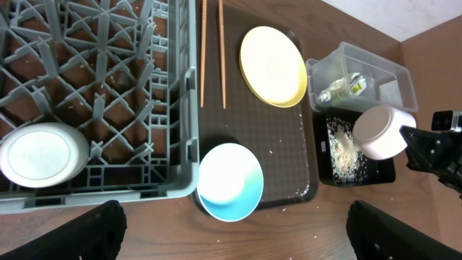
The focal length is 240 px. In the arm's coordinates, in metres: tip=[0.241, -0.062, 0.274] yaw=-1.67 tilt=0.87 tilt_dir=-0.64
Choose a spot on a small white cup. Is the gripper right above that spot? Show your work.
Small white cup: pixel (45, 149)
Going straight down, the gripper lands at: (140, 200)
Error right in the picture ≈ -0.089 m
Error up in the picture ≈ 0.044 m
Picture right, in the arm's axes = (cos(yaw), sin(yaw)) = (cos(-1.67), sin(-1.67)) = (-0.099, -0.995)
Picture up, in the arm's axes = (-sin(yaw), cos(yaw)) = (0.995, -0.099)
Move = error right * picture right + error up * picture up = -0.089 * (-0.099, -0.995) + 0.044 * (0.995, -0.099) = (0.053, 0.084) m
New position = tip + move = (0.241, -0.062) + (0.053, 0.084) = (0.294, 0.022) m
Length of the move = sqrt(0.053^2 + 0.084^2) = 0.099 m
Lined up (within 0.02 m)? 0.099 >= 0.02, so no
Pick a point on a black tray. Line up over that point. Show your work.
Black tray: pixel (268, 128)
Going straight down, the gripper lands at: (140, 200)
Error right in the picture ≈ 0.255 m
Error up in the picture ≈ 0.137 m
Picture right, in the arm's axes = (cos(yaw), sin(yaw)) = (cos(-1.67), sin(-1.67)) = (-0.099, -0.995)
Picture up, in the arm's axes = (-sin(yaw), cos(yaw)) = (0.995, -0.099)
Move = error right * picture right + error up * picture up = 0.255 * (-0.099, -0.995) + 0.137 * (0.995, -0.099) = (0.111, -0.267) m
New position = tip + move = (0.241, -0.062) + (0.111, -0.267) = (0.352, -0.329) m
Length of the move = sqrt(0.111^2 + (-0.267)^2) = 0.289 m
Already lined up (within 0.02 m)? 0.289 >= 0.02, so no
